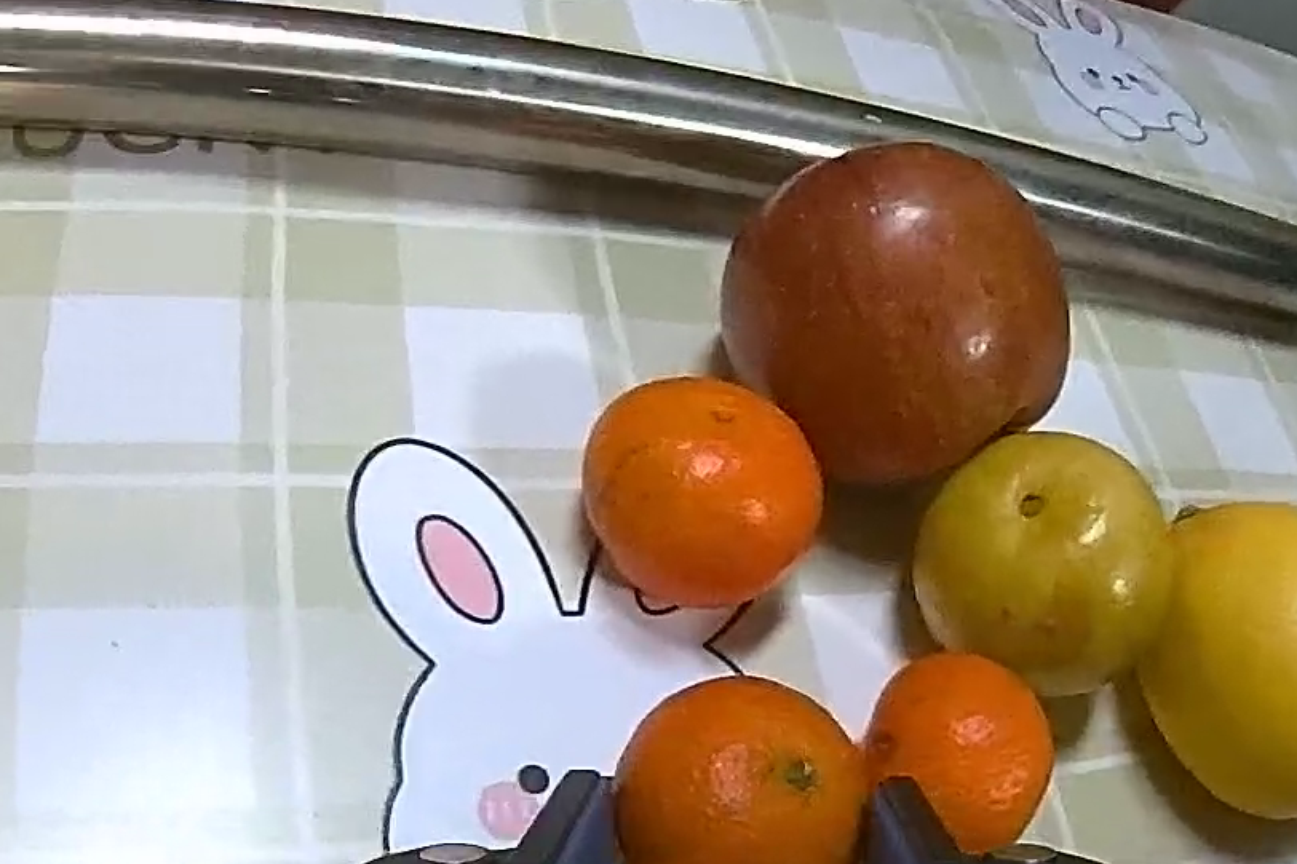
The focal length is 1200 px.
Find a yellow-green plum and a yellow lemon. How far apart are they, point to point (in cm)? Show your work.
Yellow-green plum: pixel (1039, 561), depth ~ 18.6 cm
Yellow lemon: pixel (1283, 660), depth ~ 19.2 cm
Gap across the image ~ 5.1 cm
Depth gap = 19.2 - 18.6 = 0.6 cm
Distance = sqrt(gap across the image**2 + depth gap**2) = sqrt(5.1**2 + 0.6**2) = 5.1 cm
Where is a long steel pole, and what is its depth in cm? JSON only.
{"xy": [468, 82], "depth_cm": 21.6}
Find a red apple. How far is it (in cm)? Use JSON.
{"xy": [895, 313], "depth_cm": 18.9}
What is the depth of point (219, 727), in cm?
15.8
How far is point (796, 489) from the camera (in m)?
0.187
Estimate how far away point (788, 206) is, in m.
0.195
